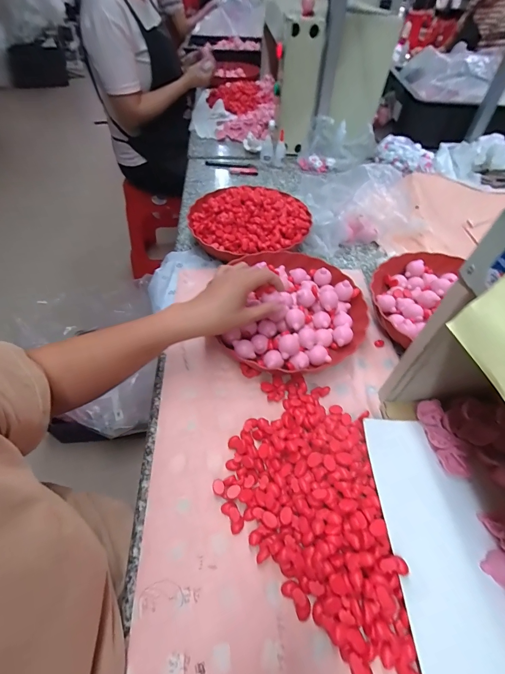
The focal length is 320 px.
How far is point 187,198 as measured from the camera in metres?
0.755

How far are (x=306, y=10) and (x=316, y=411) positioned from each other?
835mm

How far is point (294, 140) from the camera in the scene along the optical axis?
86.8cm

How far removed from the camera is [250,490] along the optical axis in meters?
0.345

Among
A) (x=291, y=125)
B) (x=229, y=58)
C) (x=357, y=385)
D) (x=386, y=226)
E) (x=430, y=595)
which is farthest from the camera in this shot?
(x=229, y=58)

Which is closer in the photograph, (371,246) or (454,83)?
(371,246)

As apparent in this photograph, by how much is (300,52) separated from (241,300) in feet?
2.286

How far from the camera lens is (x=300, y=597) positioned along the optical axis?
0.293 metres

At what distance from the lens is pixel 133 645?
0.902ft

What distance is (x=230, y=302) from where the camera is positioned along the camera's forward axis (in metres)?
0.386

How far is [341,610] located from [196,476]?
18.7 centimetres

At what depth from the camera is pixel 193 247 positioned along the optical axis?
637 mm

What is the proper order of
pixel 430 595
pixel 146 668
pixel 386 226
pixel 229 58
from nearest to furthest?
1. pixel 146 668
2. pixel 430 595
3. pixel 386 226
4. pixel 229 58

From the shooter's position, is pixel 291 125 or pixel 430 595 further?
pixel 291 125

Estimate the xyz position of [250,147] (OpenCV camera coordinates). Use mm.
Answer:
(-7, -533, 888)

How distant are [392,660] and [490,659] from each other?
8.6 cm

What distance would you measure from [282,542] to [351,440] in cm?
13.7

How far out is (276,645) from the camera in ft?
0.911

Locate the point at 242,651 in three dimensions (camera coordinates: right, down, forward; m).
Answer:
(-0.009, 0.275, 0.276)

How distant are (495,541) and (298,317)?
32.3cm

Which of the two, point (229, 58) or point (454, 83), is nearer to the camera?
point (454, 83)

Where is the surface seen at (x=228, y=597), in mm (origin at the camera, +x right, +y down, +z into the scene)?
(-23, 246, 298)

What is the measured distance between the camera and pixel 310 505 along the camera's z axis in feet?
1.078
